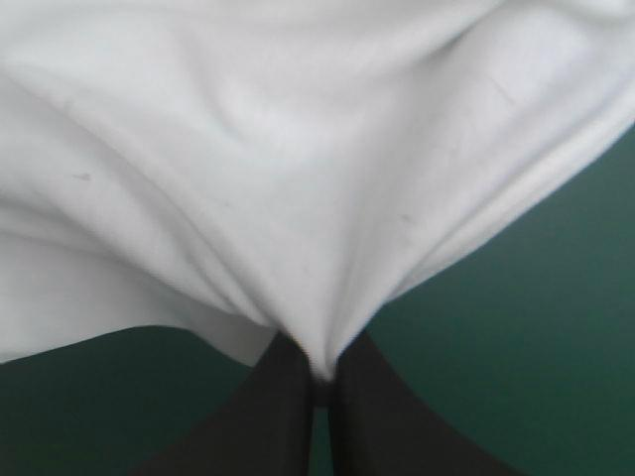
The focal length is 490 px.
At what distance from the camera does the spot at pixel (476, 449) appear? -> Approximately 66 mm.
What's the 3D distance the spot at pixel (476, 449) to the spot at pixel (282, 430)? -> Approximately 27 mm.
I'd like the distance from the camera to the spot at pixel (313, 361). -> Approximately 98 mm.
